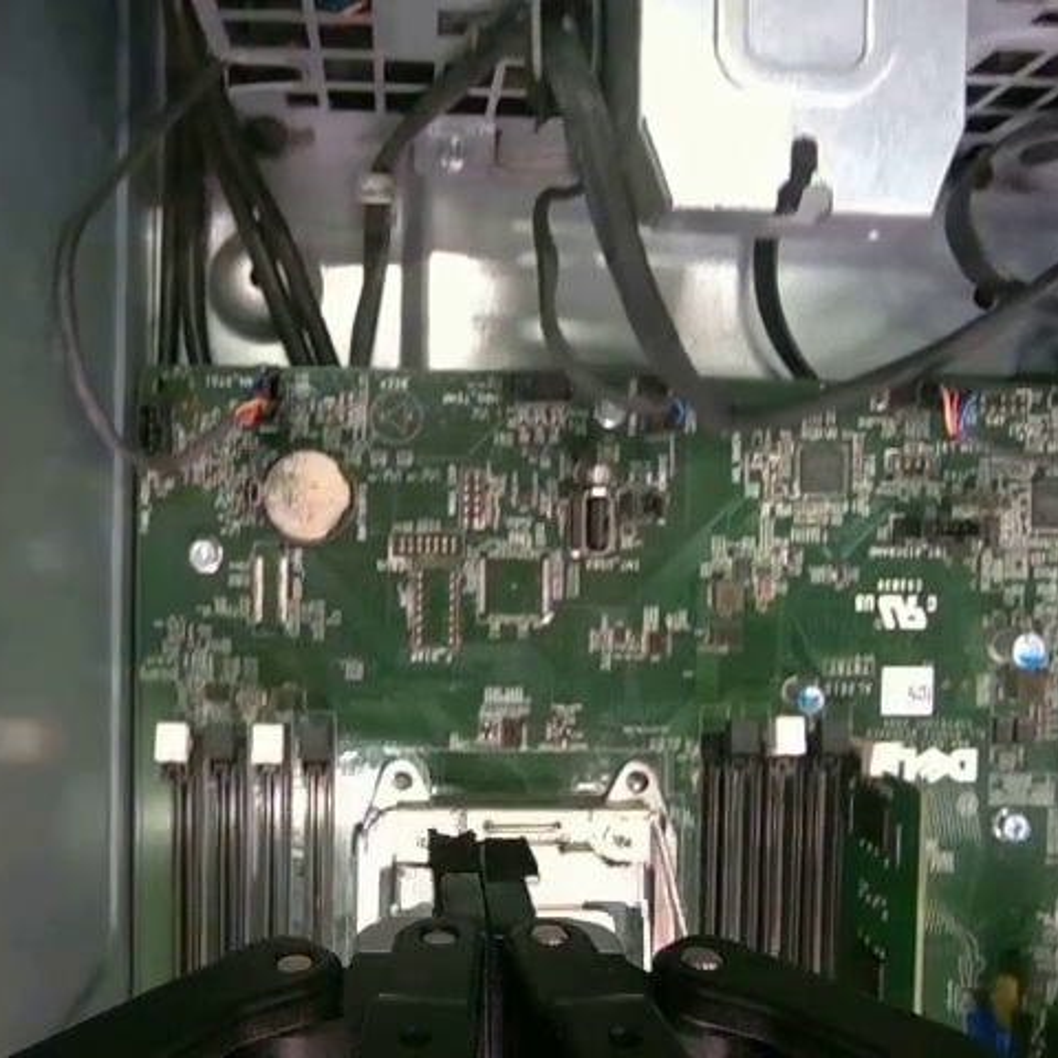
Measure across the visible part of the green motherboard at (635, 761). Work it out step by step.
True size ~ 12.6 cm
Edges: (631, 948), (644, 417)
Size in the image = sqrt((644 - 631)**2 + (948 - 417)**2) = 531 px
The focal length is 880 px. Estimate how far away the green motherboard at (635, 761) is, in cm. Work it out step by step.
Depth = focal length * true size / size in the image = 880 * 12.6 / 531 = 20.9 cm
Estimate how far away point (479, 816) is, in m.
0.20
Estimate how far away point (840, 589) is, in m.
0.21
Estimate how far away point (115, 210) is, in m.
0.19
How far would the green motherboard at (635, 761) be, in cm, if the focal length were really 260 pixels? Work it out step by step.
Depth = focal length * true size / size in the image = 260 * 12.6 / 531 = 6.2 cm
